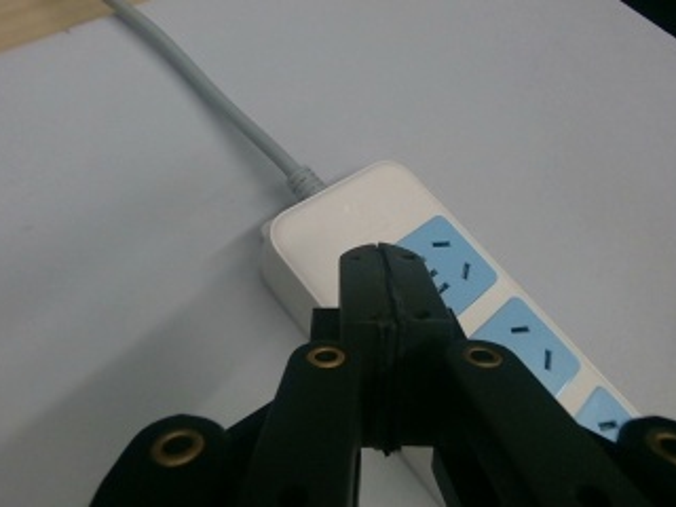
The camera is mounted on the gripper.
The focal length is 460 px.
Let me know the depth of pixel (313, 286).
6.0 in
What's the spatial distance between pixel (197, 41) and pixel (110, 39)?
1.6 in
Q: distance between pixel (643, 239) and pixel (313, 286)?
8.0 in
